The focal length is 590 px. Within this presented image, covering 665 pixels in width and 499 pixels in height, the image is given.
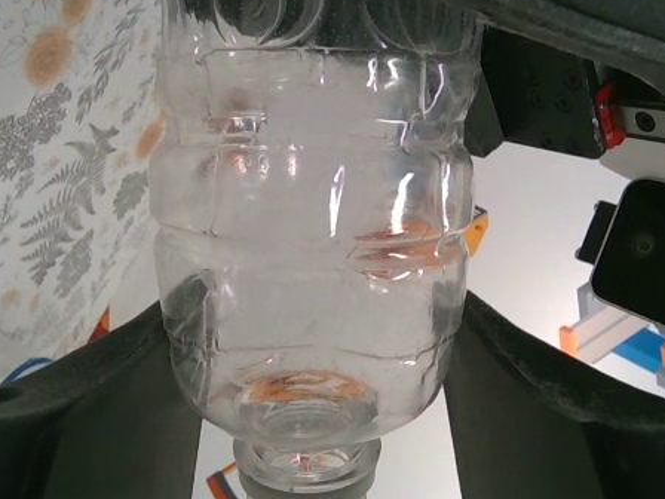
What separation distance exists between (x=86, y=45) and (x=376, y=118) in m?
0.395

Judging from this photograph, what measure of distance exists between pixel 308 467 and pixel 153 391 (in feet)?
0.167

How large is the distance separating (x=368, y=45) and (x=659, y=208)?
0.126 m

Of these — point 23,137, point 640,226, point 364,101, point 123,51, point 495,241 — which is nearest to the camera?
point 364,101

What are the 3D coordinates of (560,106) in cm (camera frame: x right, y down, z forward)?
(6.6, -4.2, 16.6)

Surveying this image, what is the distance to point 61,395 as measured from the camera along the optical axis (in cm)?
7.4

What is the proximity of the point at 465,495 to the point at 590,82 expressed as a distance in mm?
109

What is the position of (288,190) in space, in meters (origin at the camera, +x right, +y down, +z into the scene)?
(-0.007, -0.009, 0.092)

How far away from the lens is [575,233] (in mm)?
711

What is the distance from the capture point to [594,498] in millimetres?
60

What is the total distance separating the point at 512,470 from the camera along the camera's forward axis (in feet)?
0.280

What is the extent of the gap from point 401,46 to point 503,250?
26.27 inches

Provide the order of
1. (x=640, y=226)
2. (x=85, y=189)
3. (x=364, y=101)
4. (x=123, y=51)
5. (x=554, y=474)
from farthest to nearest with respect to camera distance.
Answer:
1. (x=85, y=189)
2. (x=123, y=51)
3. (x=640, y=226)
4. (x=364, y=101)
5. (x=554, y=474)

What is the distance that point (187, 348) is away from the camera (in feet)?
0.342

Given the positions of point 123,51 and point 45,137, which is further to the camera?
point 123,51

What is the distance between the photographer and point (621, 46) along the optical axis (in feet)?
0.275

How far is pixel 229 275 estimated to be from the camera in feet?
0.318

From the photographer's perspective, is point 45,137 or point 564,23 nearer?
point 564,23

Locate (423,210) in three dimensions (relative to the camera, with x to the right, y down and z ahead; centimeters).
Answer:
(1.5, -0.7, 9.9)

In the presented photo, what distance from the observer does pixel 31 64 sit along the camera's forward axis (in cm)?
37.5

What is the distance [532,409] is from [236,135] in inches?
2.31

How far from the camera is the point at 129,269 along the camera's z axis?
70.7 cm

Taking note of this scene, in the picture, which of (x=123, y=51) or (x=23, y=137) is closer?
(x=23, y=137)
